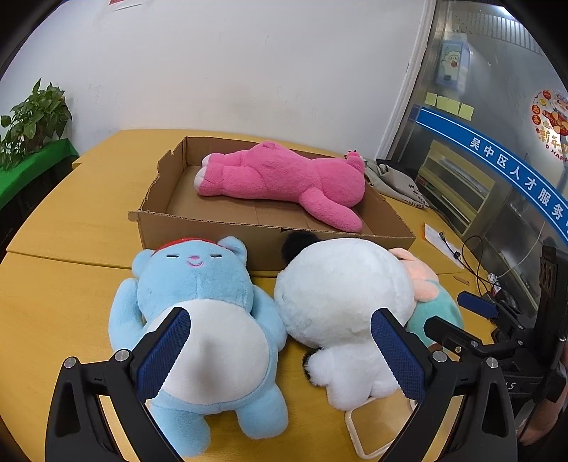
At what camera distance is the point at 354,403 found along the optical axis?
16.7 cm

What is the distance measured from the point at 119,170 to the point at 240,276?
0.498m

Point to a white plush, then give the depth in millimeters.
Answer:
[340,298], 181 millimeters

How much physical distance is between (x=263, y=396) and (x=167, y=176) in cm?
35.6

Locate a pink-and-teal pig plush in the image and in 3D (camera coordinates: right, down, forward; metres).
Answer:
(426,288), at (0.186, 0.055, 0.231)

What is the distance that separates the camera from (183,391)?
0.112 meters

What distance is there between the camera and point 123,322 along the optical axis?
0.454 ft

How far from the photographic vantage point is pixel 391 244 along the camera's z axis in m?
0.320

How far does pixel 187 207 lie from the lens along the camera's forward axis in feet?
1.189

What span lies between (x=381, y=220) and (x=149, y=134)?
2.857ft

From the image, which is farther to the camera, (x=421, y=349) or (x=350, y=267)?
(x=350, y=267)

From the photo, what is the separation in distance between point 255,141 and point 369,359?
86.2cm

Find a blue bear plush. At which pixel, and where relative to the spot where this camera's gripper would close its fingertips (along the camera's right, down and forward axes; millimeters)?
(198, 305), offset (-59, 10, 17)

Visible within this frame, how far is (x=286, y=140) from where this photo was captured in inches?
36.49

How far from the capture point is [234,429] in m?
0.147

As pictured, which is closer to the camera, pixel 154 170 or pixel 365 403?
pixel 365 403

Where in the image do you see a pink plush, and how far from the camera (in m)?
[284,177], 0.387 m

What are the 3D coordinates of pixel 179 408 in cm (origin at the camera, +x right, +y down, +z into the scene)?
(-7.1, 11.5, 11.0)

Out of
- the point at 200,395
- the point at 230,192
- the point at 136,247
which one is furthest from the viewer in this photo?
the point at 230,192

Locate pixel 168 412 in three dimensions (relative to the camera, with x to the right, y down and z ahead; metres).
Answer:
(-0.080, 0.119, 0.105)

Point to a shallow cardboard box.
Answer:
[213,238]

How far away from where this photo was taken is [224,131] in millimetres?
843
